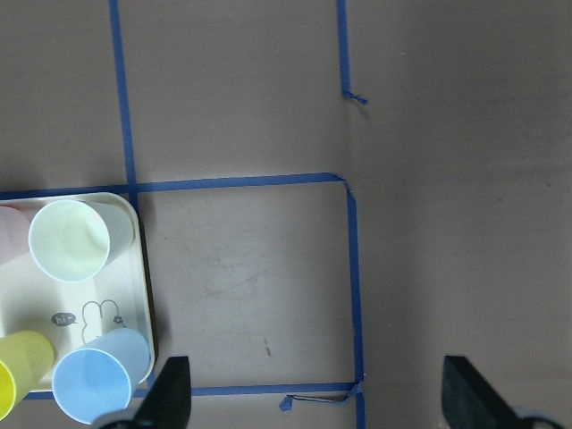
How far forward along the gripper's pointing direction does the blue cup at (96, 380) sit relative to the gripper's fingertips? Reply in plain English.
Moving straight along its axis, the tool tip reaches the level of the blue cup at (96, 380) after 27.3 cm.
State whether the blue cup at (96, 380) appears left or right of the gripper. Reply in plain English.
Relative to the end effector, the blue cup at (96, 380) falls on the left.
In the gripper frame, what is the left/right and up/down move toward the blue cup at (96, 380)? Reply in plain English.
The in-plane displacement from the gripper axis to the blue cup at (96, 380) amounts to 22.4 cm left and 15.3 cm down.
